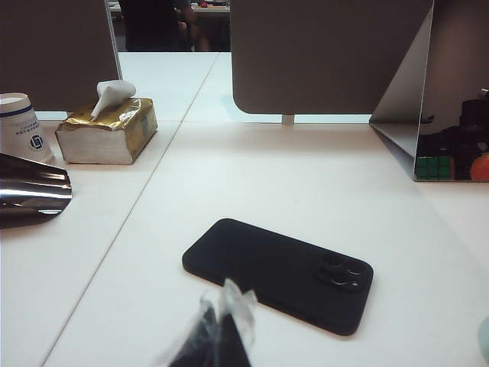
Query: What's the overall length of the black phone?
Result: Approximately 16.0 centimetres
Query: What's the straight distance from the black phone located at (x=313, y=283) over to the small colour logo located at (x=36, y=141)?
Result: Approximately 41.6 centimetres
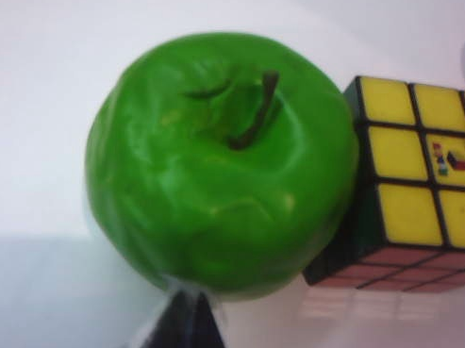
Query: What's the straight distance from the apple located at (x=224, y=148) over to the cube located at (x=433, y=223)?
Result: Approximately 6.2 centimetres
